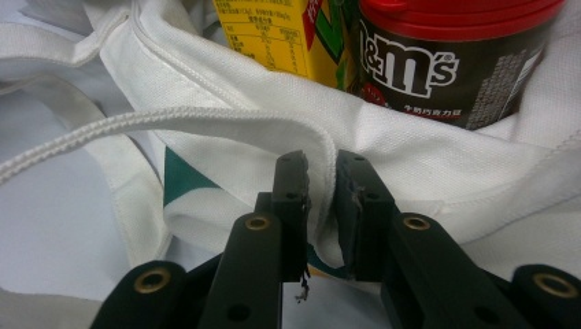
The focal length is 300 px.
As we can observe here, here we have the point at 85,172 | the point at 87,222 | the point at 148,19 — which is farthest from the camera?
the point at 85,172

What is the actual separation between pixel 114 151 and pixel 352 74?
139 millimetres

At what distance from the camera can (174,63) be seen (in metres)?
0.103

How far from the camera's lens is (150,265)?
6.3 centimetres

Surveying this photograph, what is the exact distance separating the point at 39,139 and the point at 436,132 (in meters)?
0.248

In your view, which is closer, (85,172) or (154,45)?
(154,45)

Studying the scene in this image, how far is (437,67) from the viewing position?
0.098 m

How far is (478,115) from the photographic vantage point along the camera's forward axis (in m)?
0.112

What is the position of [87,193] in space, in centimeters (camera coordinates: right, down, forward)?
(-11.1, 1.6, 16.2)

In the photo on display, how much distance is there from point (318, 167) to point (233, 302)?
0.053m

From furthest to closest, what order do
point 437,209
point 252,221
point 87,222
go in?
point 87,222 > point 437,209 > point 252,221

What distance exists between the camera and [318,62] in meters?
0.115

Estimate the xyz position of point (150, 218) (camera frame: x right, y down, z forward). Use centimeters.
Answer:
(-6.5, 2.5, 13.7)

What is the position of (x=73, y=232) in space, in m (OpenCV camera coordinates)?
(-0.108, 0.034, 0.148)

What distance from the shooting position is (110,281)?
12.6 centimetres

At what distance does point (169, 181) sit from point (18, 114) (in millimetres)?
211

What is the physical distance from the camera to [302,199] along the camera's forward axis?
73 millimetres

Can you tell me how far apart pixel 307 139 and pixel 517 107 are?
0.090 meters

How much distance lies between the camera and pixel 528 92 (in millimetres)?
112

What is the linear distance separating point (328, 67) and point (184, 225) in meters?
0.082

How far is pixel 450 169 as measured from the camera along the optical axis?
0.096 meters

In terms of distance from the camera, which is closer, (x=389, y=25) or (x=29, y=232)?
(x=389, y=25)

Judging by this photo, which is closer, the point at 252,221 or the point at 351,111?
the point at 252,221
